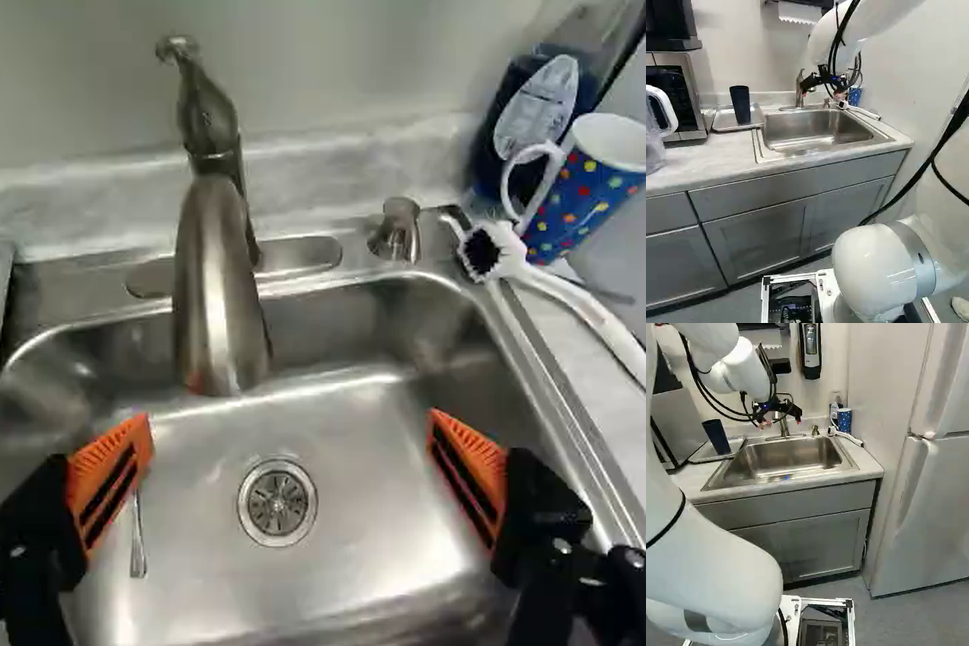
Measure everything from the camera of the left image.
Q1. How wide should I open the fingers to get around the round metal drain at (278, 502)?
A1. roughly 0.112 metres

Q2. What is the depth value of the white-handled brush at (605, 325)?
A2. roughly 0.372 metres

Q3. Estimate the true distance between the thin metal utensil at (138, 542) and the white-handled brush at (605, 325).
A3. roughly 0.628 metres

